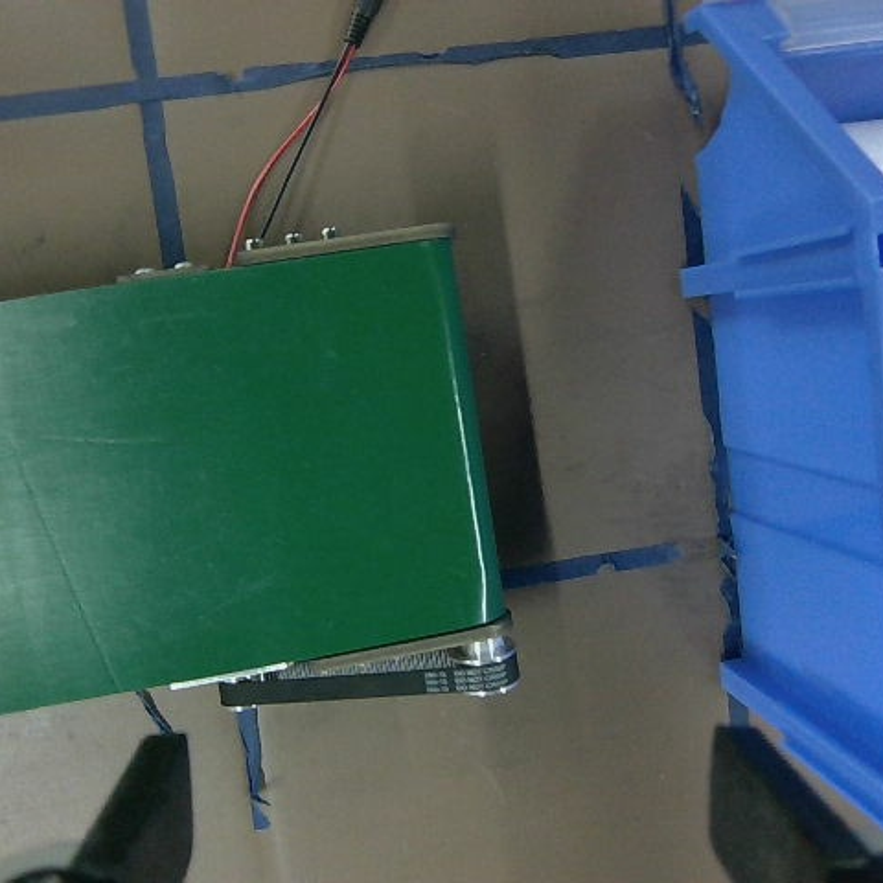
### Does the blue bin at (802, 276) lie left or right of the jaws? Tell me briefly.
Right for the blue bin.

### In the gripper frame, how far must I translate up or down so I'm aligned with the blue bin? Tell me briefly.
4.1 inches up relative to the gripper axis.

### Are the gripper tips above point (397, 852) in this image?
Yes.

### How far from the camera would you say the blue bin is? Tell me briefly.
That's 11.6 inches.

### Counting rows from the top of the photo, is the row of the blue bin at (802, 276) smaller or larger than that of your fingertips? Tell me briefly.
The row number is smaller for the blue bin at (802, 276).

